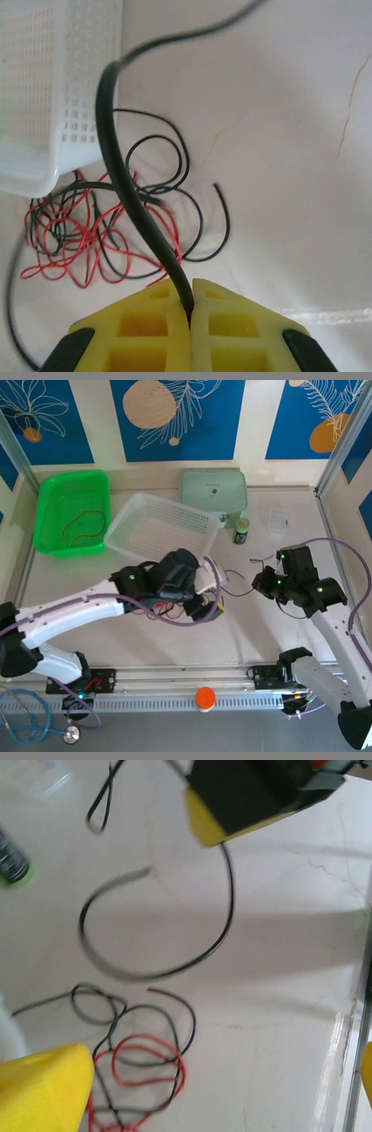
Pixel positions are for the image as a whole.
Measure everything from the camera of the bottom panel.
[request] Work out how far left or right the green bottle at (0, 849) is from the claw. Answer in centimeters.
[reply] 24.8 cm left
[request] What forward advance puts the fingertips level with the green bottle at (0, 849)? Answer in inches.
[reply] approx. 10.8 in
